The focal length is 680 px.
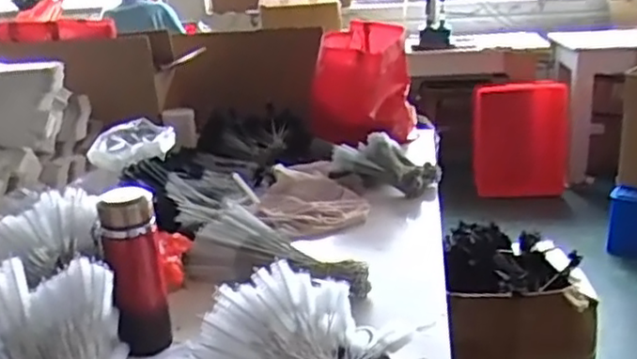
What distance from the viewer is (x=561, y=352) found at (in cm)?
143.6

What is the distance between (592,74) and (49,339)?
8.300 feet

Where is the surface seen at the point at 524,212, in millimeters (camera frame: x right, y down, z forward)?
(831, 134, 2740)

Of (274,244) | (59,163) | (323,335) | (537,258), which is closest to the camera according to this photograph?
(323,335)

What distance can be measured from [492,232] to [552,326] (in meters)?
0.32

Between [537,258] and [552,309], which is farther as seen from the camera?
[537,258]

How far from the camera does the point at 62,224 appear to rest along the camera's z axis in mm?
892

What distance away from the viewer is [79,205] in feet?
2.85

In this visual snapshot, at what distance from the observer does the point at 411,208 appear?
1.30 metres

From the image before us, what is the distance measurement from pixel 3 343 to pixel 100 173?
2.107 feet

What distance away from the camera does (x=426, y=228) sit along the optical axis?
1.24m

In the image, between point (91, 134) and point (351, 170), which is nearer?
point (351, 170)

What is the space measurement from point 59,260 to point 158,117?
2.912ft

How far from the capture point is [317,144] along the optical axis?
1527mm

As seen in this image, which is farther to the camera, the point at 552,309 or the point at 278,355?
the point at 552,309

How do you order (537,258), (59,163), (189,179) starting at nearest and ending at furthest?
(189,179), (59,163), (537,258)

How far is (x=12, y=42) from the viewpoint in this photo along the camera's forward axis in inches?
67.87

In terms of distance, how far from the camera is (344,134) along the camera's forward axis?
5.924 feet

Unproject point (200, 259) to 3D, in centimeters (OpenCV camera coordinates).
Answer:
(-18.3, 12.4, 105.4)

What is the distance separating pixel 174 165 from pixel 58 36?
0.60 m

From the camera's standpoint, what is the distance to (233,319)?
2.387ft

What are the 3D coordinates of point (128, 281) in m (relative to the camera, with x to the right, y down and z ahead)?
(-0.245, 0.131, 0.876)

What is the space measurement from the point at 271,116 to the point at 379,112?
0.871 feet
